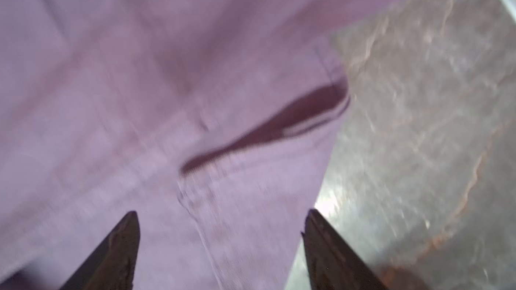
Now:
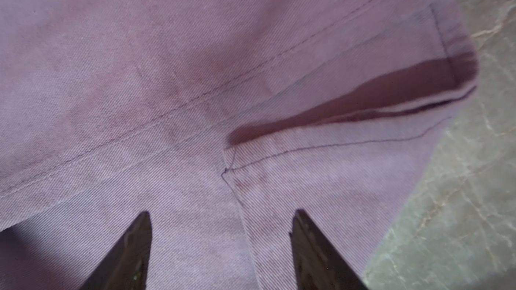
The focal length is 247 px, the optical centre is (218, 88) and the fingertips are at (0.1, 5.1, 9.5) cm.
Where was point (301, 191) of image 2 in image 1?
[241, 201]
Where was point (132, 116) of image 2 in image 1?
[104, 164]
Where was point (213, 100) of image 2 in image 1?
[166, 142]
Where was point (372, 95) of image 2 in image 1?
[281, 119]
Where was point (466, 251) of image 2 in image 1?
[372, 227]
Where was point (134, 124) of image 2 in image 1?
[108, 171]
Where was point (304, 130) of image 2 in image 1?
[235, 154]
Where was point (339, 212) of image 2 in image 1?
[271, 213]
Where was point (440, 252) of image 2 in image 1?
[354, 231]
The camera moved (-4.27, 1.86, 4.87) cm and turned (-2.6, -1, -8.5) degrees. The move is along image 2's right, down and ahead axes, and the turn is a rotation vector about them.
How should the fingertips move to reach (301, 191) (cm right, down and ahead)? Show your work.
In image 1: (241, 201)
Lens distortion: small
Without the rotation = (241, 201) rotated by (2.6, 1, 8.5) degrees = (229, 190)
Disparity in x = 229 - 301 = -72 px
Pixels from centre = 229 - 218 = 11 px
Depth = (focal length * move right - pixels from centre * move ahead) / disparity = (247 * (-4.27) - 11 * 4.87) / (-72) = (-1054.69 - 53.57) / (-72) = -1108.26 / (-72) = 15.4 cm
Right of the camera ≈ 5.2 cm
Down from the camera ≈ 5.9 cm
From the fingertips = (right, down, depth) - fingertips = (5.2, 5.9, 15.4) - (0.1, 5.1, 9.5) = (5.1, 0.8, 5.9) cm
Between the fingers? no
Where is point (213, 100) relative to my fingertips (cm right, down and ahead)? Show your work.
In image 1: (166, 142)
Lens distortion: small
Without the rotation = (166, 142) rotated by (2.6, 1, 8.5) degrees = (164, 122)
Disparity in x = 164 - 213 = -49 px
Pixels from centre = 164 - 218 = -54 px
Depth = (focal length * move right - pixels from centre * move ahead) / disparity = (247 * (-4.27) - (-54) * 4.87) / (-49) = (-1054.69 - (-262.98)) / (-49) = -791.71 / (-49) = 16.2 cm
Right of the camera = (x - centre x) * depth / focal length = (213 - 218) * 16.2 / 247 = -0.3 cm
Down from the camera = (y - centre y) * depth / focal length = (100 - 88) * 16.2 / 247 = 0.8 cm
From the fingertips = (right, down, depth) - fingertips = (-0.3, 0.8, 16.2) - (0.1, 5.1, 9.5) = (-0.4, -4.3, 6.7) cm
Between the fingers? no
